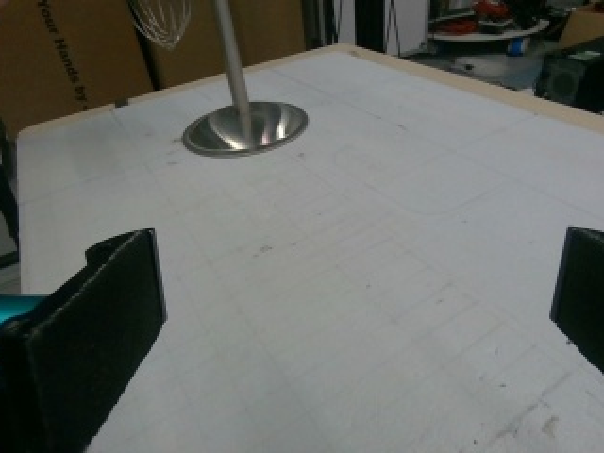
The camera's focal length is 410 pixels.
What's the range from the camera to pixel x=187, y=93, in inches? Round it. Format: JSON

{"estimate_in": 24}

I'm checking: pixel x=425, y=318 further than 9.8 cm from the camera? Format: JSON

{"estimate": true}

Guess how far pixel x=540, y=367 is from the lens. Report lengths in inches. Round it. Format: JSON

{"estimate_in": 8}

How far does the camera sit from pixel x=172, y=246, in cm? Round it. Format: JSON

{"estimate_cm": 32}

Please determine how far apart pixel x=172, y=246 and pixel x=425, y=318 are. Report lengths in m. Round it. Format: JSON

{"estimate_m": 0.19}

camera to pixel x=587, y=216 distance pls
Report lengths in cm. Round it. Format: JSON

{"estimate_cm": 29}

